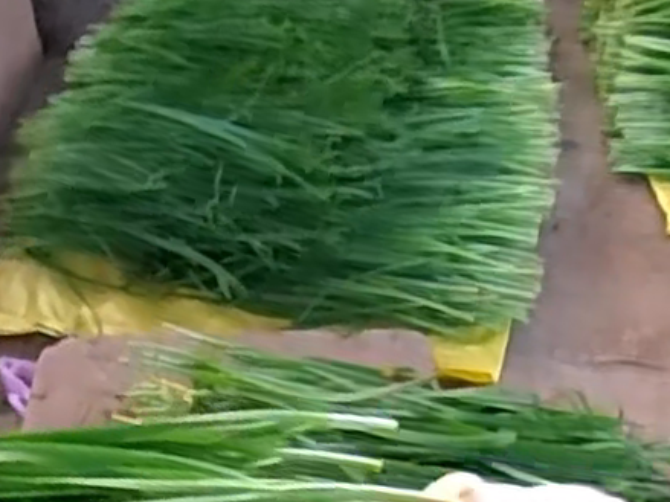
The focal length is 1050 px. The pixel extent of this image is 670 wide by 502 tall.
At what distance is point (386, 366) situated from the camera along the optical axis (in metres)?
0.774

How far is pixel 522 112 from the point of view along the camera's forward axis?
1.264 meters

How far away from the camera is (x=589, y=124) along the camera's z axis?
1448mm

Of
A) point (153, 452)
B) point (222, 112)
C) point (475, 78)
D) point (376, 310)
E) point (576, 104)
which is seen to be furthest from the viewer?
point (576, 104)

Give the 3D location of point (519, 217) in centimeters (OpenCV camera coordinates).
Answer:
(19.8, -3.6, 114.3)

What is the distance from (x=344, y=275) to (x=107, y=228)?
27.3 cm

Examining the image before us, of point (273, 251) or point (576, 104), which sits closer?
point (273, 251)

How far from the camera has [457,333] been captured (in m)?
1.106

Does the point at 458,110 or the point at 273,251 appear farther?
the point at 458,110

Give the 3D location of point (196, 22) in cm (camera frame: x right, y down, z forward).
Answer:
(-18.7, -30.9, 141.1)

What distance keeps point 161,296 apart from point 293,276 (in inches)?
6.07

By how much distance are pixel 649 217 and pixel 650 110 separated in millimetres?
152

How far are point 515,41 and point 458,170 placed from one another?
0.381 m

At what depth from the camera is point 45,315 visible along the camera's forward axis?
1121 millimetres

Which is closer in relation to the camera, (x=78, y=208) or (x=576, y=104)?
(x=78, y=208)

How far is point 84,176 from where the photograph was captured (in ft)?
3.886

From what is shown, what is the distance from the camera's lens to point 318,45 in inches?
51.61

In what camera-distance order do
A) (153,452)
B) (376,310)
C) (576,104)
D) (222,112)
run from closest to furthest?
(153,452), (376,310), (222,112), (576,104)

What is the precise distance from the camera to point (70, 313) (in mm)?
1120

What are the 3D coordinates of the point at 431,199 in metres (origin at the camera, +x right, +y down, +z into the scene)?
(0.105, -0.057, 1.160)

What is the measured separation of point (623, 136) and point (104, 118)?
0.648 meters

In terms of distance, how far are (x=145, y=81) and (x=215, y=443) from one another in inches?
39.03

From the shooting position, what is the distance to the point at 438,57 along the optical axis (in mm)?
1376
